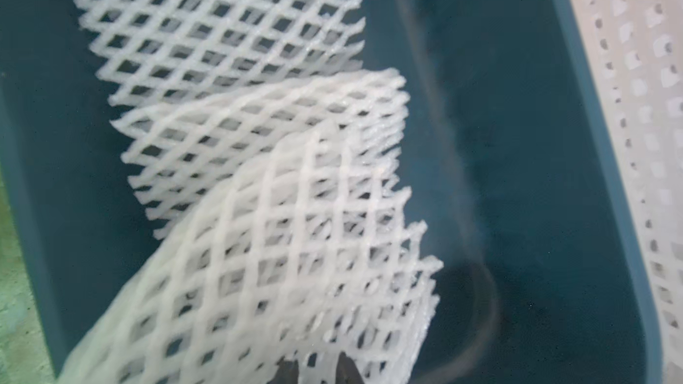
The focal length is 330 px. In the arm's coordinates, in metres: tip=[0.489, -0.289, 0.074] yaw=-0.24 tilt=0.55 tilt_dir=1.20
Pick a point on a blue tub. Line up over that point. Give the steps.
Blue tub: at (524, 130)
Going straight down, the gripper lands at: (321, 366)
Gap right in the image ≈ 0.074 m
Gap up in the image ≈ 0.068 m
Image right, in the arm's axes = (cos(yaw), sin(yaw)) = (cos(-0.24), sin(-0.24)) = (0.971, -0.238)
Image up, in the arm's axes = (-sin(yaw), cos(yaw)) = (0.238, 0.971)
Move = gap right * image right + gap up * image up = 0.074 * (0.971, -0.238) + 0.068 * (0.238, 0.971) = (0.088, 0.048) m
New position = tip + move = (0.489, -0.289) + (0.088, 0.048) = (0.577, -0.241) m
Distance to move = sqrt(0.088^2 + 0.048^2) = 0.100 m
Lined up before moving (within 0.02 m)? 0.100 >= 0.02, so no
